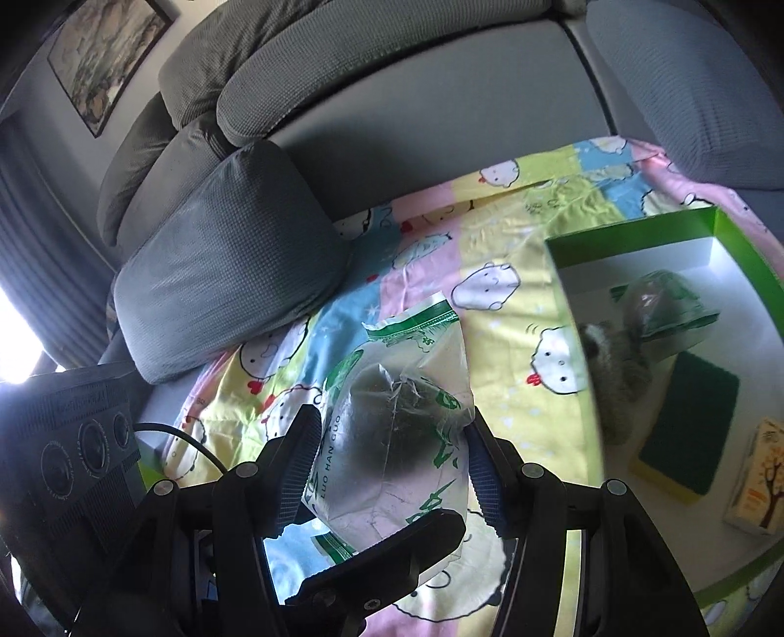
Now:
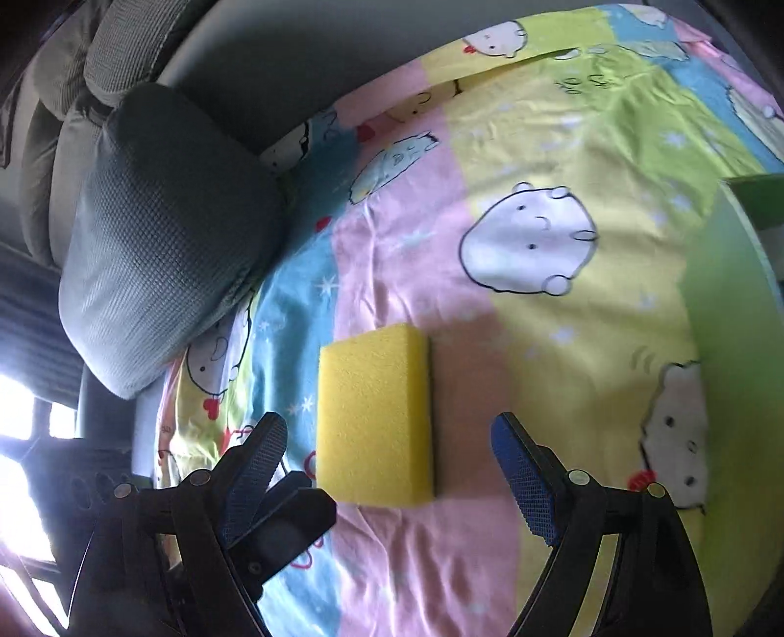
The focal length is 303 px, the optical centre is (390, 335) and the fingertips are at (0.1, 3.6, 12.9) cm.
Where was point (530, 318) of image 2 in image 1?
[480, 319]
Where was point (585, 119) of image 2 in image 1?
[534, 229]
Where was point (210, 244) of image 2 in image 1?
[298, 269]
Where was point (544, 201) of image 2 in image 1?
[497, 271]
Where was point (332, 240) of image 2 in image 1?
[381, 285]
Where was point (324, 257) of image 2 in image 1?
[374, 294]
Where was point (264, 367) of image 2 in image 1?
[319, 352]
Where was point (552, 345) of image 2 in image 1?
[489, 329]
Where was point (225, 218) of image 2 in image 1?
[312, 256]
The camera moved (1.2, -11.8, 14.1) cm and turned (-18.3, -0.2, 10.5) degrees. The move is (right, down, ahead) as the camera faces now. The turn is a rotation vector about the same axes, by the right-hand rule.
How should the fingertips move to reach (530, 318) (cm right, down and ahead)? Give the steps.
In image 1: (480, 319)
Lens distortion: small
With the camera's turn undone = (480, 319) rotated by (18.3, 0.2, -10.5) degrees = (474, 199)
Shift in y = 199 - 318 = -119 px
Pixels from centre = 199 - 335 = -136 px
Depth = (focal length · move down - pixels from centre · move ahead) / shift = (303 · (-11.8) - (-136) · 14.1) / (-119) = (-3575.4 - (-1917.6)) / (-119) = -1657.8 / (-119) = 13.9 cm
Right of the camera ≈ 7.0 cm
Down from the camera ≈ -0.8 cm
Offset = (right, down, depth) - fingertips = (7.0, -0.8, 13.9) - (0.1, 3.6, 12.9) = (6.9, -4.4, 1.0) cm
Between the fingers? no
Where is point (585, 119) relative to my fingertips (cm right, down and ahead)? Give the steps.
In image 1: (534, 229)
Lens distortion: too large to triangulate
Depth ≈ 14.0 cm
Right of the camera ≈ 14.0 cm
Down from the camera ≈ -15.4 cm
Offset = (right, down, depth) - fingertips = (14.0, -15.4, 14.0) - (0.1, 3.6, 12.9) = (13.9, -19.0, 1.1) cm
Between the fingers? no
